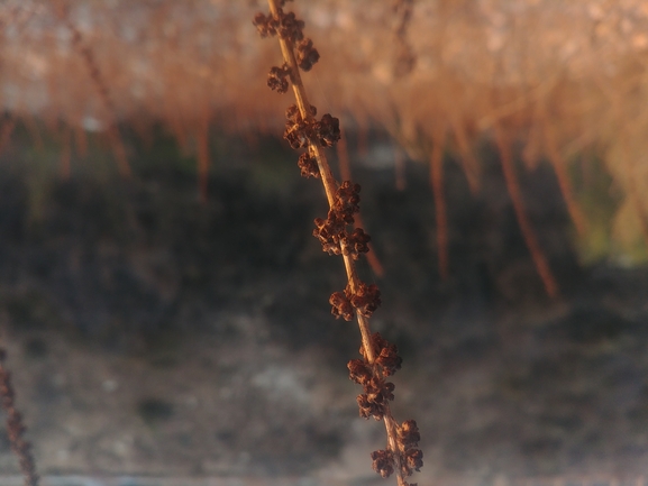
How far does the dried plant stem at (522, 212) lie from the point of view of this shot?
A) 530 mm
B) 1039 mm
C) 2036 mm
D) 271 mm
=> D
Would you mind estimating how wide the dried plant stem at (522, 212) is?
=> 5 mm
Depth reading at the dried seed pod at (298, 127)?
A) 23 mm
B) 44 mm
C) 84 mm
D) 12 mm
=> C
